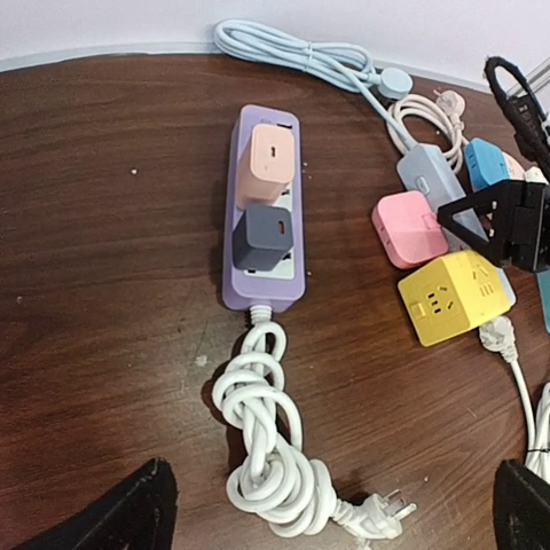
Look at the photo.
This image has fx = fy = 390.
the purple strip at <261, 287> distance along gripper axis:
15.4 cm
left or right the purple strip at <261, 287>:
left
